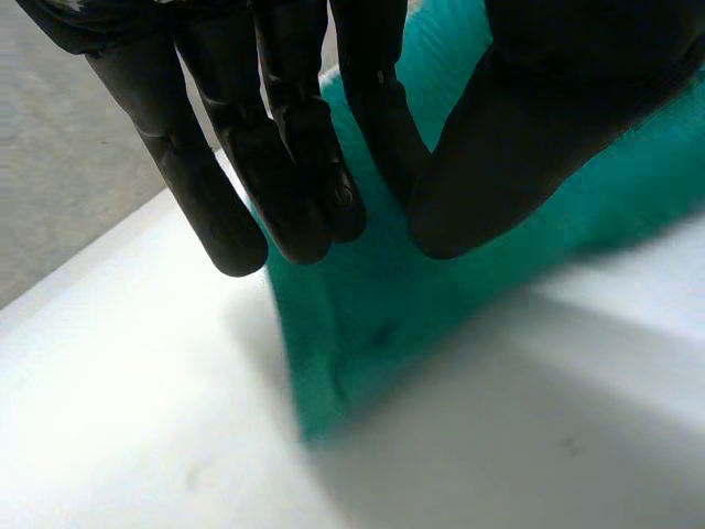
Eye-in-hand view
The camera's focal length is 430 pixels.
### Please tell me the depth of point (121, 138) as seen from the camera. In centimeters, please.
About 55.2 cm.

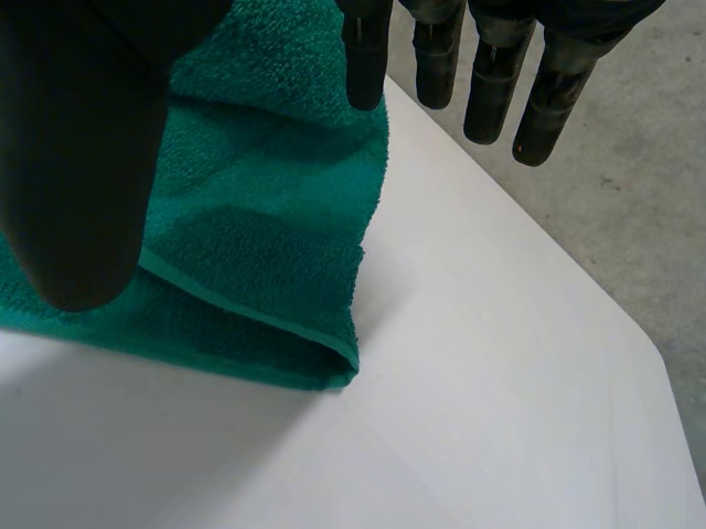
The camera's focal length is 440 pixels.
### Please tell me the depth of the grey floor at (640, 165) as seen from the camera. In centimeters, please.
About 58.1 cm.

